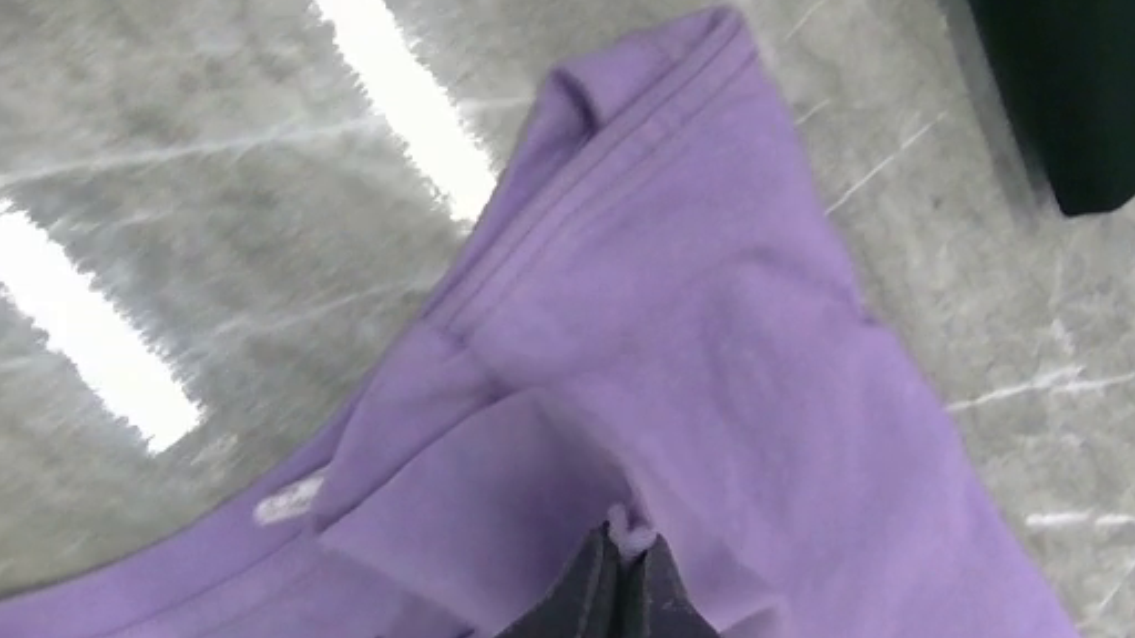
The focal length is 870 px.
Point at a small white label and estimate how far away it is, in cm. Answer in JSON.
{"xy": [293, 499], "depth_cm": 19.8}
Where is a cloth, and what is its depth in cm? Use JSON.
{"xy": [648, 344], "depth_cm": 20.8}
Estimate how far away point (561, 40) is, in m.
0.195
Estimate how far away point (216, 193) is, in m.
0.180
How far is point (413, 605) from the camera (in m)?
0.214
